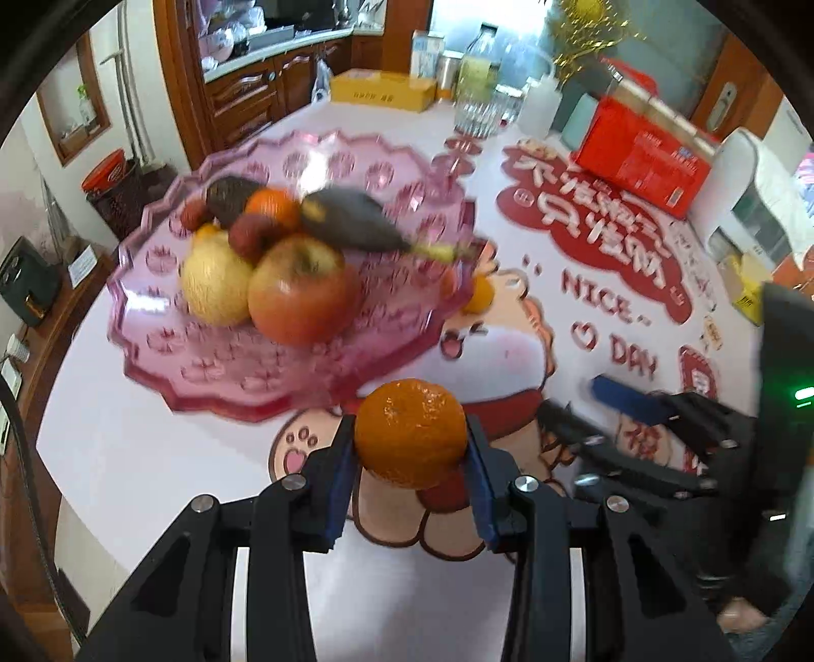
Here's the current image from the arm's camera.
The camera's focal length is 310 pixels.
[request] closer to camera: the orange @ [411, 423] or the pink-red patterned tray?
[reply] the orange
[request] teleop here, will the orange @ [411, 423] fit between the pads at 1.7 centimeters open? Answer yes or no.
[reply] no
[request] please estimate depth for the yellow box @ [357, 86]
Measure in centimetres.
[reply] 41.0 centimeters
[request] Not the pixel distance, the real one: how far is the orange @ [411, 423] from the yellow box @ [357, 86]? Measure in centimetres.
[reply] 58.4 centimeters
